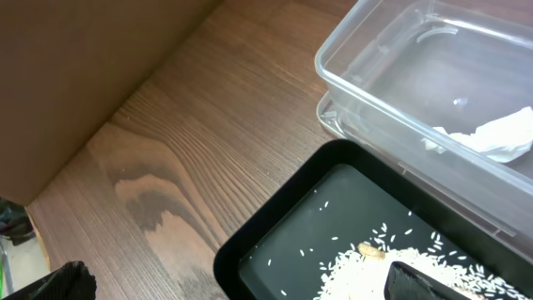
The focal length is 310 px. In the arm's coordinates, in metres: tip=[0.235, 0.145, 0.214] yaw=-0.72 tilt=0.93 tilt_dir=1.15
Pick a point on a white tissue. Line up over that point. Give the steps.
White tissue: pixel (501, 140)
Spot straight below the gripper: (326, 296)
Error right in the picture ≈ 0.158 m
Error up in the picture ≈ 0.117 m
Picture right, in the arm's axes = (cos(yaw), sin(yaw)) = (cos(-0.72), sin(-0.72)) = (0.752, -0.659)
Picture up, in the arm's axes = (-sin(yaw), cos(yaw)) = (0.659, 0.752)
Move = error right * picture right + error up * picture up = 0.158 * (0.752, -0.659) + 0.117 * (0.659, 0.752) = (0.196, -0.016) m
Target = tip + move = (0.235, 0.145) + (0.196, -0.016) = (0.431, 0.129) m
Length of the move = sqrt(0.196^2 + (-0.016)^2) = 0.197 m
Lined up to begin with (within 0.02 m)? 0.197 >= 0.02, so no
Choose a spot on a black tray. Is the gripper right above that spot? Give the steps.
Black tray: pixel (345, 179)
Spot straight below the gripper: (326, 296)
Error right in the picture ≈ 0.031 m
Error up in the picture ≈ 0.113 m
Picture right, in the arm's axes = (cos(yaw), sin(yaw)) = (cos(-0.72), sin(-0.72)) = (0.752, -0.659)
Picture up, in the arm's axes = (-sin(yaw), cos(yaw)) = (0.659, 0.752)
Move = error right * picture right + error up * picture up = 0.031 * (0.752, -0.659) + 0.113 * (0.659, 0.752) = (0.098, 0.065) m
Target = tip + move = (0.235, 0.145) + (0.098, 0.065) = (0.333, 0.210) m
Length of the move = sqrt(0.098^2 + 0.065^2) = 0.118 m
Lined up (within 0.02 m)? 0.118 >= 0.02, so no
